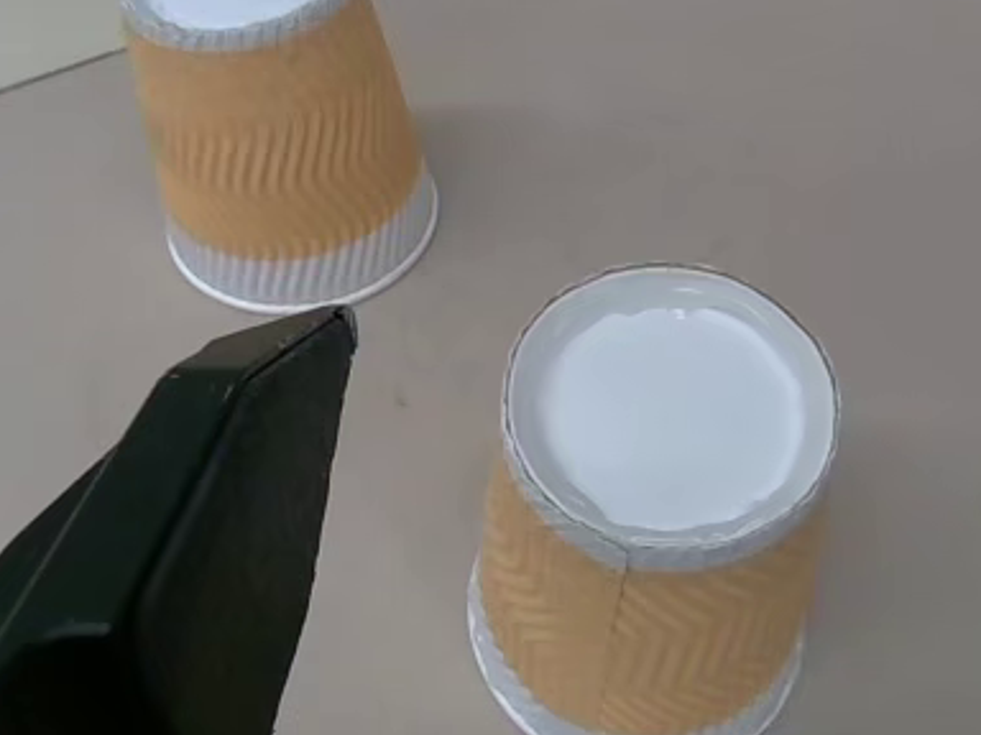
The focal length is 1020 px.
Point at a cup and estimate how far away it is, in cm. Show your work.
Pixel: (295, 185)
Opposite edges: (147, 129), (397, 77)
Size in the image = √((397 − 147)² + (129 − 77)²) = 255 px
Real size ≈ 6.0 cm
Depth = focal length × real size / size in the image = 1020 × 6.0 / 255 = 24.0 cm
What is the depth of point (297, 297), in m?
0.267
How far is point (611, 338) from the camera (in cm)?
16.2
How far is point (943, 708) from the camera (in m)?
0.202
